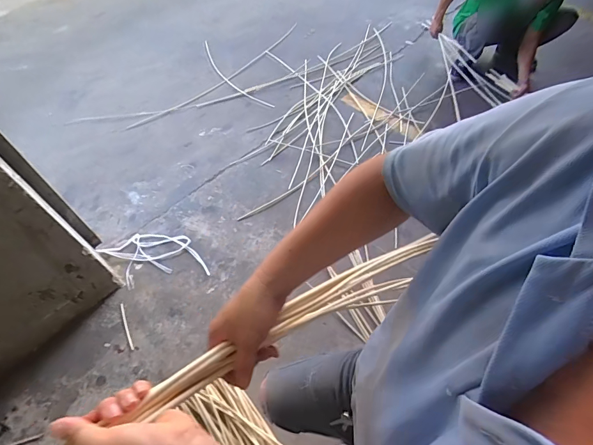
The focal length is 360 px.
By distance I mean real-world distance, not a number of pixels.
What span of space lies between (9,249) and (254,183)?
1083 millimetres

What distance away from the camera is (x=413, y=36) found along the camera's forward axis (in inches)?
96.85

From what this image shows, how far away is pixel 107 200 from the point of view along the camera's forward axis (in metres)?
1.922

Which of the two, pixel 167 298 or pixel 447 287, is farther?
pixel 167 298

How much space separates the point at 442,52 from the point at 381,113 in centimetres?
64.6

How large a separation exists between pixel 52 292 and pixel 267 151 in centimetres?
120.7

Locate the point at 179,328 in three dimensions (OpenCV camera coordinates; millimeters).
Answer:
(-493, 444, 1503)

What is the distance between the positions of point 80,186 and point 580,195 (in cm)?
223.3

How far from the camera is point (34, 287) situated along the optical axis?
1289 millimetres

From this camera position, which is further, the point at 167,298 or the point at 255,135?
the point at 255,135

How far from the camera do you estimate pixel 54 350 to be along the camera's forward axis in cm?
151.4

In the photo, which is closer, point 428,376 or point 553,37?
point 428,376

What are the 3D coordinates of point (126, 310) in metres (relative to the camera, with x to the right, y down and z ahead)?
(-0.731, 0.377, 1.536)

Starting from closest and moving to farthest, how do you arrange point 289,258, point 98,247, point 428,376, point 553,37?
1. point 428,376
2. point 289,258
3. point 98,247
4. point 553,37

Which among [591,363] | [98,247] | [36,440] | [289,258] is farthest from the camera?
[98,247]

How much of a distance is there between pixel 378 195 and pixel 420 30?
2.446 m

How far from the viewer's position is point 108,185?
1.964m

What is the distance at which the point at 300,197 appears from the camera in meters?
1.863

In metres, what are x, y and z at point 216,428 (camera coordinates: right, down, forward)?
(-0.291, 0.738, 1.299)

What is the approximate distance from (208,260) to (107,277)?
1.407 feet

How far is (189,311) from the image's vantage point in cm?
153.9

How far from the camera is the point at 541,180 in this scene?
23.7 cm

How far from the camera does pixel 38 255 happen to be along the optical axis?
4.048 ft
